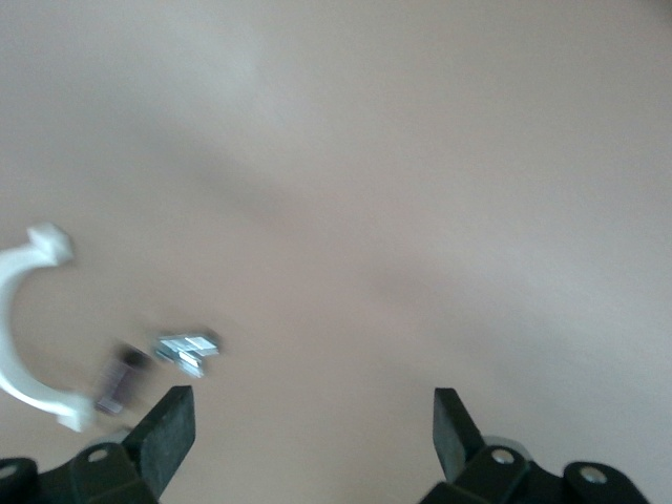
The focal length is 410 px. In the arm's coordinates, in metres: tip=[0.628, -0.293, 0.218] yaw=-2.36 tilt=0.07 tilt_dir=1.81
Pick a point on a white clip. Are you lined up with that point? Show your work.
White clip: at (5, 341)
Where the gripper would land: (337, 286)
Error right in the image ≈ -0.346 m
Error up in the image ≈ -0.056 m
Image right, in the arm's axes = (cos(yaw), sin(yaw)) = (cos(-2.36), sin(-2.36)) = (-0.710, -0.704)
Image up, in the arm's axes = (-sin(yaw), cos(yaw)) = (0.704, -0.710)
Move = error right × image right + error up × image up = -0.346 × (-0.710, -0.704) + (-0.056) × (0.704, -0.710) = (0.206, 0.283) m
Target = tip + move = (0.628, -0.293) + (0.206, 0.283) = (0.834, -0.010) m
Distance to move = √(0.206² + 0.283²) = 0.350 m
Lined up (within 0.02 m)? 0.350 ≥ 0.02, so no
